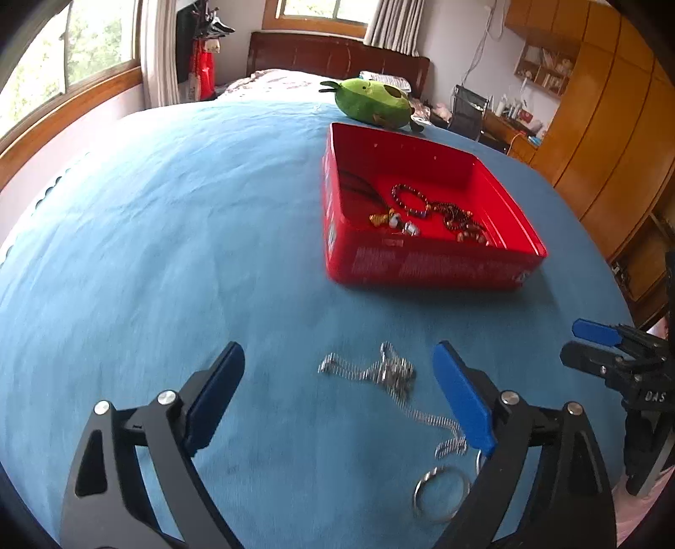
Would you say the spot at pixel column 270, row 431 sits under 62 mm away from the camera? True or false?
False
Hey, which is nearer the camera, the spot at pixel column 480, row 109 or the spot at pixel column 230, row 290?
The spot at pixel column 230, row 290
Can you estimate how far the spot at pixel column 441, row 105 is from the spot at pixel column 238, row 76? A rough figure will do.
Approximately 2151 mm
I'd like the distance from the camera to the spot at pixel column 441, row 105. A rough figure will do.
Approximately 2184 mm
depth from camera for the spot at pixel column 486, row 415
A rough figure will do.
Approximately 63 mm
